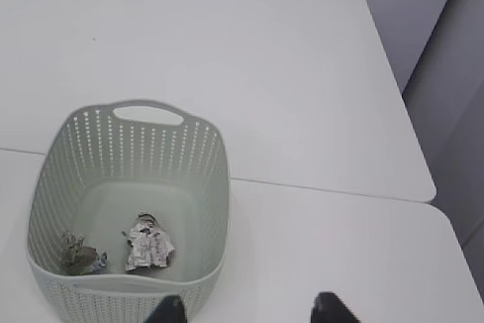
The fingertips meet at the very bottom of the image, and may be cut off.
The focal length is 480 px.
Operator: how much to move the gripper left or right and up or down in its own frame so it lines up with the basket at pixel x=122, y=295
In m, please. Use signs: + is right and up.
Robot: -0.089, -0.136
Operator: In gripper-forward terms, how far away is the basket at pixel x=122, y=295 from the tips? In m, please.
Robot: 0.204
